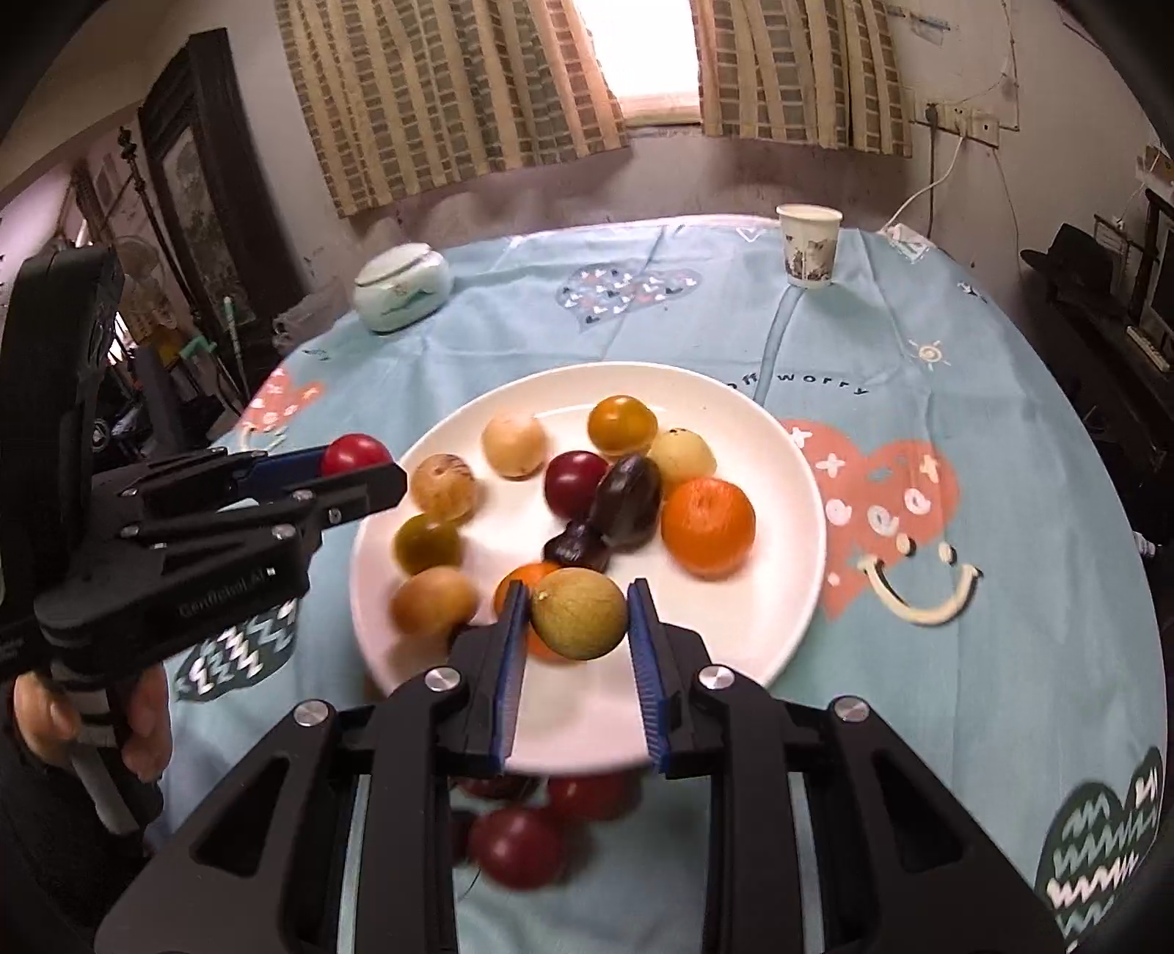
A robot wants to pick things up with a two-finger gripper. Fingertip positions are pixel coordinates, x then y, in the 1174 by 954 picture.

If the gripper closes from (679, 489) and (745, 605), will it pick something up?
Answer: No

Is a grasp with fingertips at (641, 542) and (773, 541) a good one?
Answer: No

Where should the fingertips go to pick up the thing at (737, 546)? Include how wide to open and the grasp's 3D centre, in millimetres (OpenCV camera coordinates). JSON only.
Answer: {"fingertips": [[661, 598], [751, 493]], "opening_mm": 77, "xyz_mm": [64, 31, 218]}

